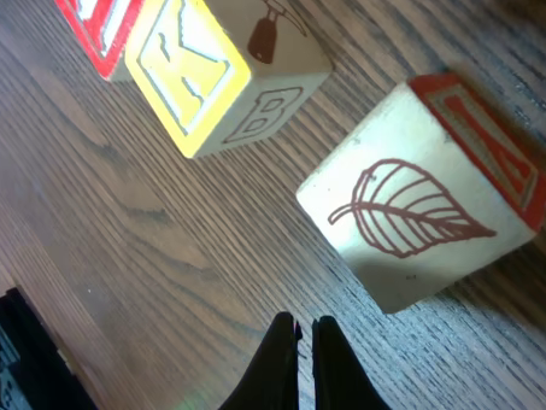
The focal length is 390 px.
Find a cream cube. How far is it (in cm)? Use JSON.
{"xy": [424, 197], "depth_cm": 5.9}
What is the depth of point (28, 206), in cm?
23.4
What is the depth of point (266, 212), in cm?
12.2
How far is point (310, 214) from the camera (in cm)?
7.2
